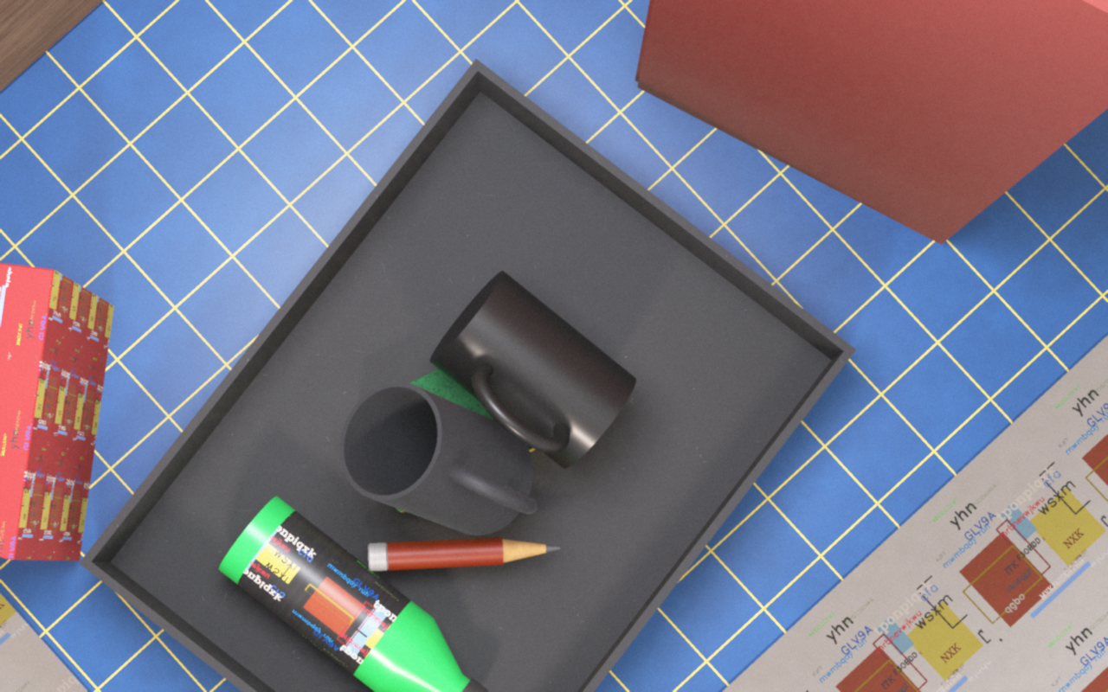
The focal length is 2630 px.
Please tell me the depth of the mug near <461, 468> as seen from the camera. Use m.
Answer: 1.55
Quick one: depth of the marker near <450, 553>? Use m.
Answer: 1.65
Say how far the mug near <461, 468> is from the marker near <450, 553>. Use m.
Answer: 0.12
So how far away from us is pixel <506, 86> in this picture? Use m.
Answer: 1.65
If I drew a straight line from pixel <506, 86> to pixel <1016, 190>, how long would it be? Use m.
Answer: 0.35
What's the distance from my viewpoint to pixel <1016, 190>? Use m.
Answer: 1.72
